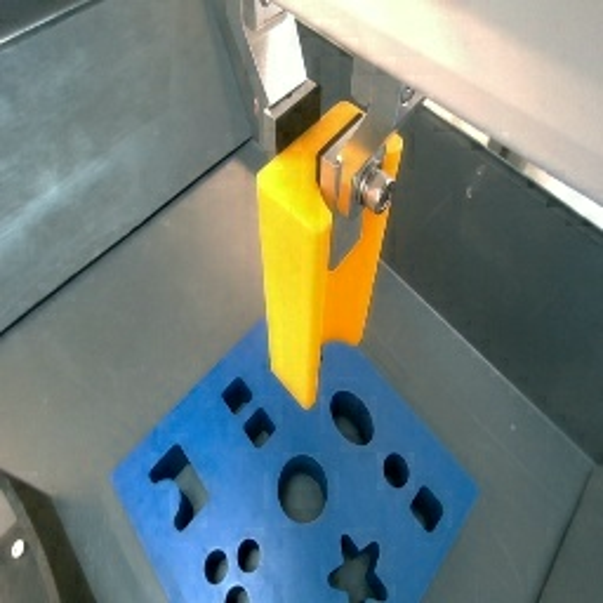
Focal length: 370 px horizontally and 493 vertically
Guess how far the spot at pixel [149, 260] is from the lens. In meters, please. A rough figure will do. 0.48 m, roughly.
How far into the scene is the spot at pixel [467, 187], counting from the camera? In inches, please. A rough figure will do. It's 14 in away.
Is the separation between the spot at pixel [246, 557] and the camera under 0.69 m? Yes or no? yes
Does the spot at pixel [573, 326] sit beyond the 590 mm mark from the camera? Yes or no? no
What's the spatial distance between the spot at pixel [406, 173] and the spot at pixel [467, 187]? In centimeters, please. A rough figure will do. I'd say 7 cm.
